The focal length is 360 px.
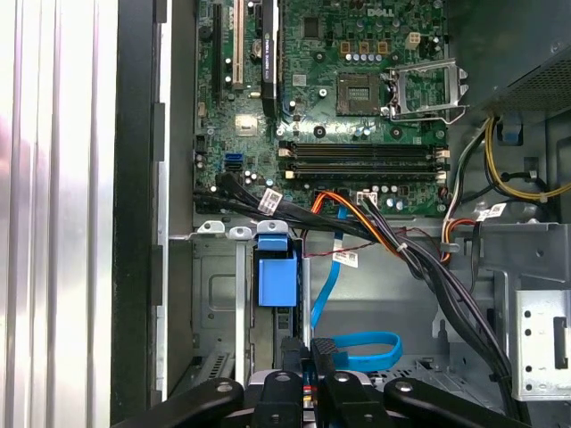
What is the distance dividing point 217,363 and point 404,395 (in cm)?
24.1

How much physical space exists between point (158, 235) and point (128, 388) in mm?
79

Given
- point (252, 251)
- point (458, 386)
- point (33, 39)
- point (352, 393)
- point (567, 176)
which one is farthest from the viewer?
point (33, 39)

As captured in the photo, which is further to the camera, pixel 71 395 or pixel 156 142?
pixel 71 395

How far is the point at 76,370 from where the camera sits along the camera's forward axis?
35.1 cm

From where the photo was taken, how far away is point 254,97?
13.49 inches

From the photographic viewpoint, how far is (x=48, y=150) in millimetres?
359

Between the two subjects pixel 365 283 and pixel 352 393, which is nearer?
pixel 352 393

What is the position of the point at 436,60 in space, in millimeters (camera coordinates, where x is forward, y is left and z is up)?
(345, -151, 156)

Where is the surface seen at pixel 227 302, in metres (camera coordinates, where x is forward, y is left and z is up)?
(0.350, 0.056, -0.084)

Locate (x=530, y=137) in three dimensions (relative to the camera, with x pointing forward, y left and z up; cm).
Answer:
(35.7, -25.2, 8.2)

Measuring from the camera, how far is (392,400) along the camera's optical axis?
10.7 centimetres

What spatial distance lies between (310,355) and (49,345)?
1.062ft

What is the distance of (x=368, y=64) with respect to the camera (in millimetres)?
346

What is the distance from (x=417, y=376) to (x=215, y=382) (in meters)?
0.273

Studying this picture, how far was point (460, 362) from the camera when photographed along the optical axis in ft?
1.060

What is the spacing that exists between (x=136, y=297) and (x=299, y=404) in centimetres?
11.4

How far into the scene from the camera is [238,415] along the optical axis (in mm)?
102

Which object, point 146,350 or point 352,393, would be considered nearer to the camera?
point 352,393

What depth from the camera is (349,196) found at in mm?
314

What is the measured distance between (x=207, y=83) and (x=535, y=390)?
34.6cm

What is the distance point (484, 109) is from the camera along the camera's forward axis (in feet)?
1.028

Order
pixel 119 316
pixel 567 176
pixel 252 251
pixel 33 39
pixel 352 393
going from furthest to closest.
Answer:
pixel 33 39 > pixel 567 176 > pixel 252 251 > pixel 119 316 > pixel 352 393
